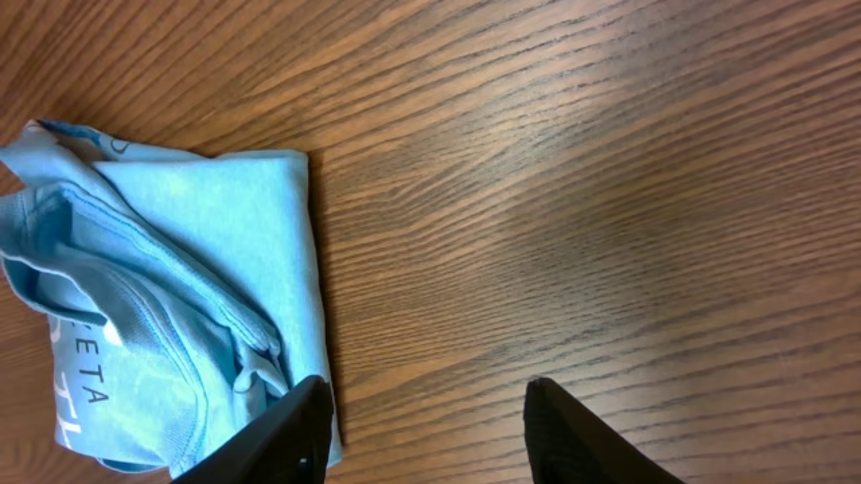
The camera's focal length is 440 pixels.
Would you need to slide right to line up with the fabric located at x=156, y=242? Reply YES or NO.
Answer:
NO
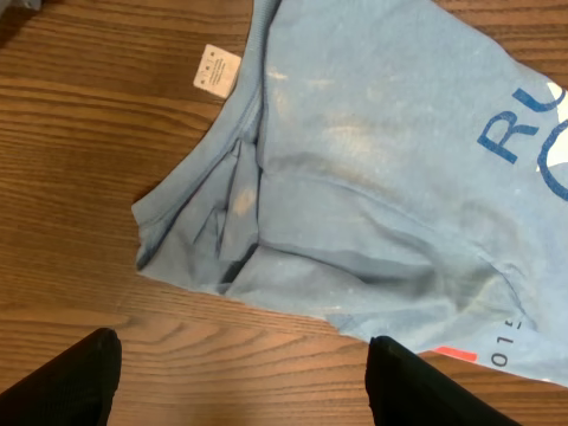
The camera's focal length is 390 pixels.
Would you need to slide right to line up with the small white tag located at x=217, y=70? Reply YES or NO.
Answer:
NO
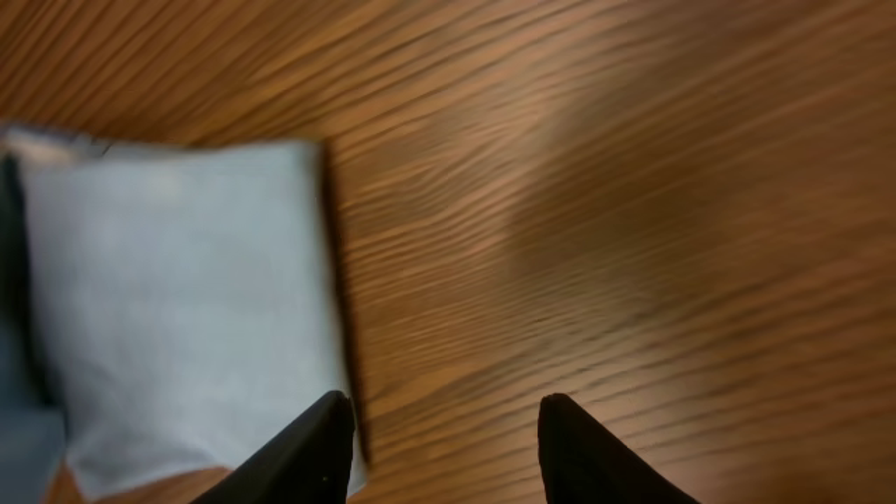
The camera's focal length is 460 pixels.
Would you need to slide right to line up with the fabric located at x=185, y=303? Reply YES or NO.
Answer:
NO
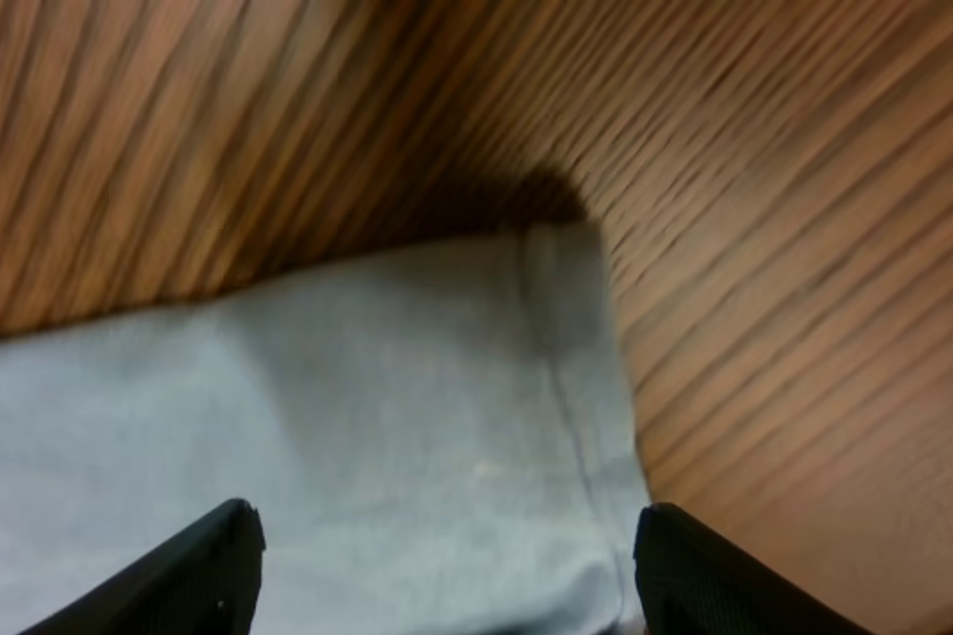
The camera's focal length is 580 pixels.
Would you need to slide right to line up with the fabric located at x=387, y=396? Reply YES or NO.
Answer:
NO
